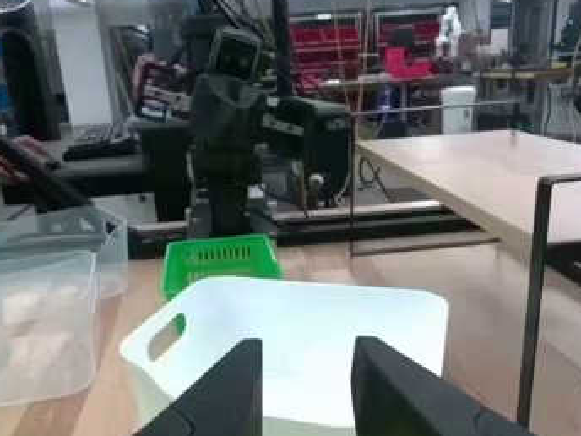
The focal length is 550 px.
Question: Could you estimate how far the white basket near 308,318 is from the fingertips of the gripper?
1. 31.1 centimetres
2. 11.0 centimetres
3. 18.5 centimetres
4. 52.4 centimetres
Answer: 1.

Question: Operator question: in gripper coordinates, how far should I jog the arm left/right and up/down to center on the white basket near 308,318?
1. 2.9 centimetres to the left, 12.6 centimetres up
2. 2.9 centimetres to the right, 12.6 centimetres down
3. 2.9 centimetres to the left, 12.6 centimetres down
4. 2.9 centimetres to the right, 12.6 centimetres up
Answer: 2.

